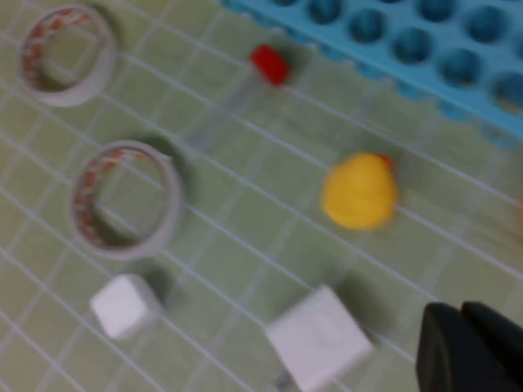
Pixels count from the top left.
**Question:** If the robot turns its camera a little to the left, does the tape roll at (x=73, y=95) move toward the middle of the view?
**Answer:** Yes

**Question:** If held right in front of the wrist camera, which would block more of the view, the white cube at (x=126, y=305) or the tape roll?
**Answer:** The tape roll

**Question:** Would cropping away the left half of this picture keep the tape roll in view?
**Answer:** No

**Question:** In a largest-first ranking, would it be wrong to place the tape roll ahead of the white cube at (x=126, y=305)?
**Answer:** No

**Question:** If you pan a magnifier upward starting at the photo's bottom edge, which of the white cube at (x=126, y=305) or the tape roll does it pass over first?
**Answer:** The white cube

